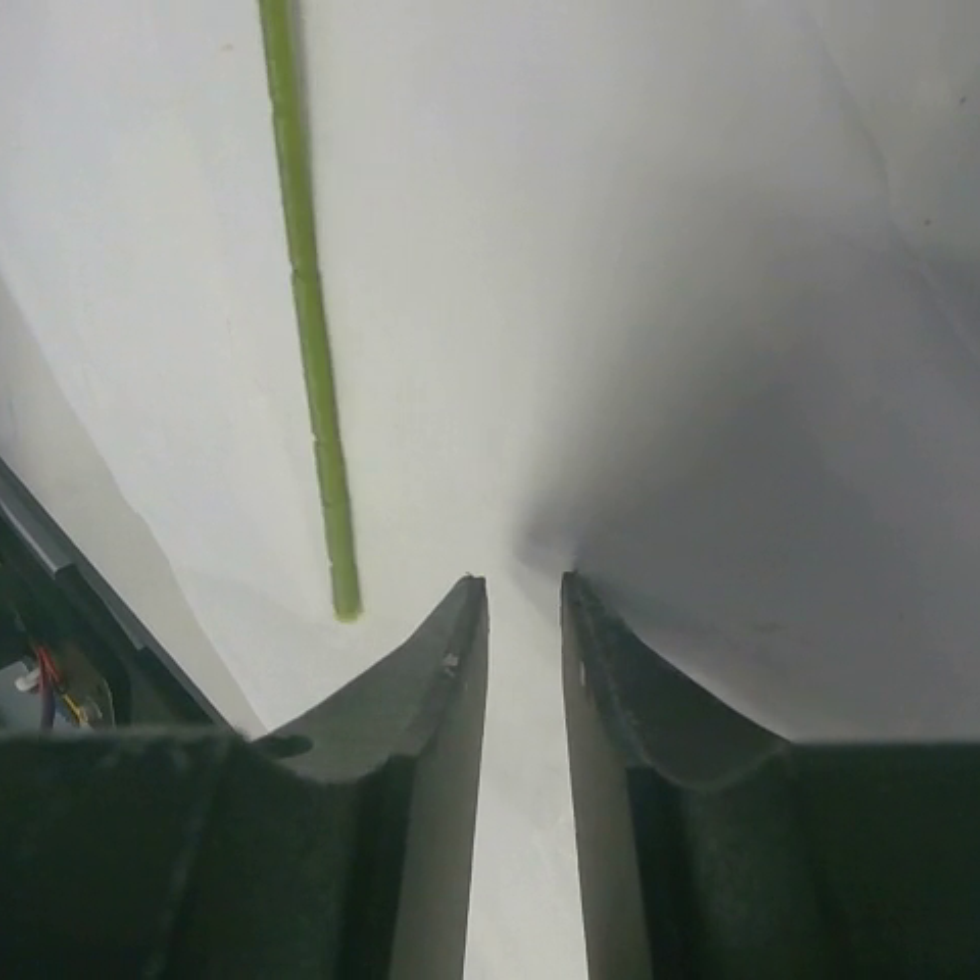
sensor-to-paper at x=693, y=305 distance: 114 mm
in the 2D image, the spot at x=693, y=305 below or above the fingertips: above
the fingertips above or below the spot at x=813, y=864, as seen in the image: above
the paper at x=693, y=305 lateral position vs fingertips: 25 mm to the right
